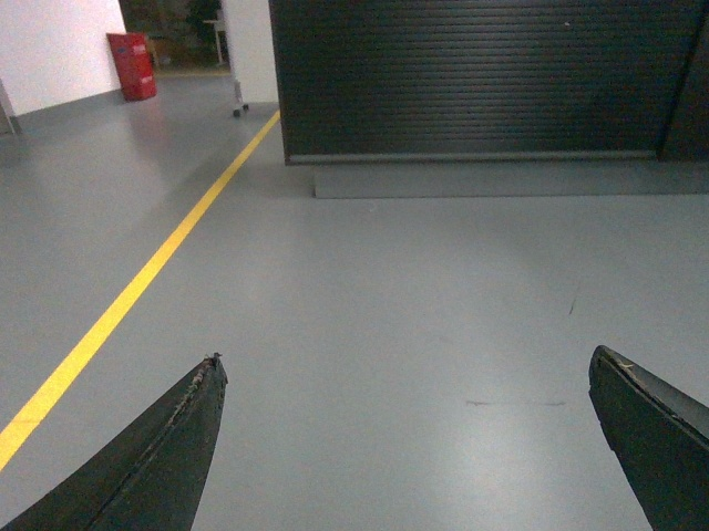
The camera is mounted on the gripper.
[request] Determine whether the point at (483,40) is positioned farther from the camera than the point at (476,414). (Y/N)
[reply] Y.
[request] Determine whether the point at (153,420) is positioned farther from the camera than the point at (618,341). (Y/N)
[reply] N.
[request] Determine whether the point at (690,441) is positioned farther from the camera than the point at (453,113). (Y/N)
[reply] N.
